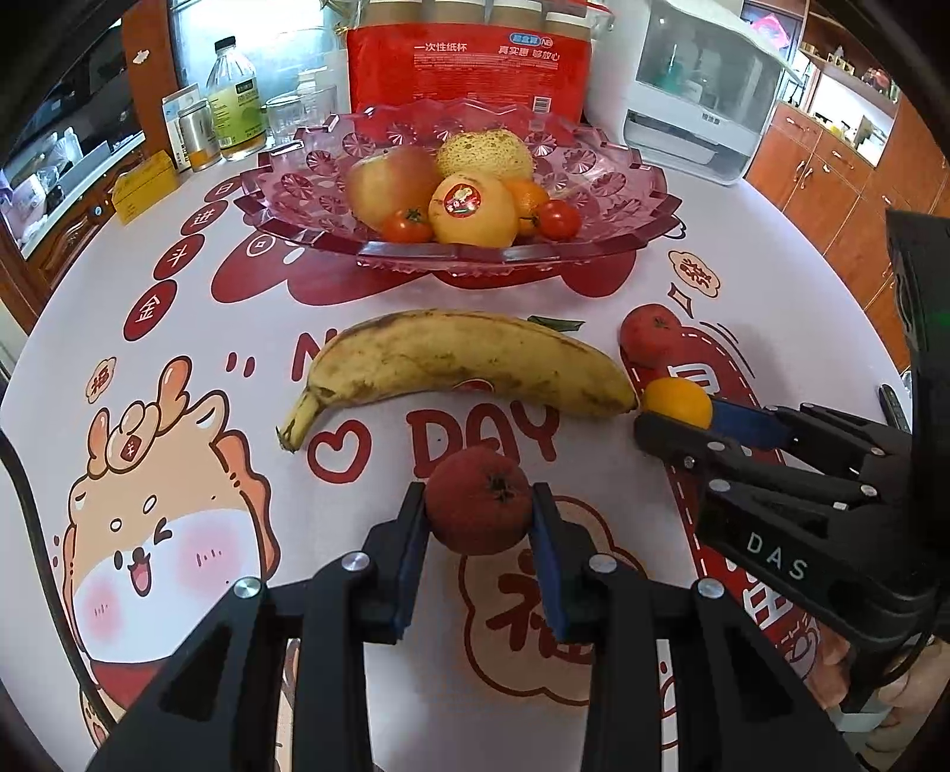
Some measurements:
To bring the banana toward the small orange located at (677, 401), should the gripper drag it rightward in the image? yes
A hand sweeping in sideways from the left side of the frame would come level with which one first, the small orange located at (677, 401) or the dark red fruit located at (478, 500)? the dark red fruit
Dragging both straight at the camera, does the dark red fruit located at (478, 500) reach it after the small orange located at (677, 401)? no
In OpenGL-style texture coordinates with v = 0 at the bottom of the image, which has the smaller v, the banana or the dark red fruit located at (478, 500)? the dark red fruit
